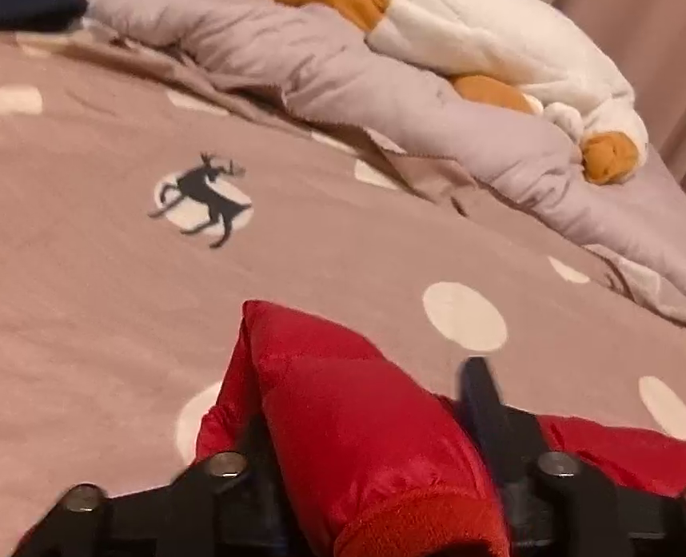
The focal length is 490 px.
Of the pair the grey quilt at (x=322, y=74) and the bedspread at (x=26, y=338), the one farther out is the grey quilt.
Of the pair point (x=285, y=183) and point (x=275, y=257), the one farther out is point (x=285, y=183).
Of the pair point (x=581, y=538) and point (x=20, y=294), the one farther out is point (x=20, y=294).
Of the pair point (x=18, y=272) and point (x=81, y=116), the one farther out is point (x=81, y=116).
